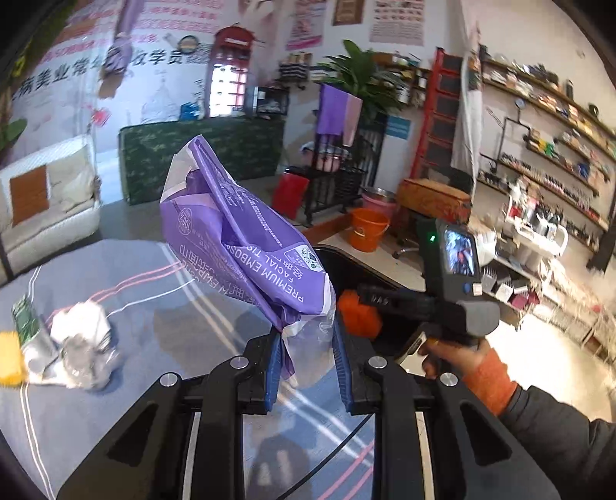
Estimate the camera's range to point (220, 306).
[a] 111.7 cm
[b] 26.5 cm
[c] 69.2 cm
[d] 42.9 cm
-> b
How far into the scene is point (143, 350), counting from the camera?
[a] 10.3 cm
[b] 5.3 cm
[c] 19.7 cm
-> c
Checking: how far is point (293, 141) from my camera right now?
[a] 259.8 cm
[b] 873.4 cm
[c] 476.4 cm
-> a
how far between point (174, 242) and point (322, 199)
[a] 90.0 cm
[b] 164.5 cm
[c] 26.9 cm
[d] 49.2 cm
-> b
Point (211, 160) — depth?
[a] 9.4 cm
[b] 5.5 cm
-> a
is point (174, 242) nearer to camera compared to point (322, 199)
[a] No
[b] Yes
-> b
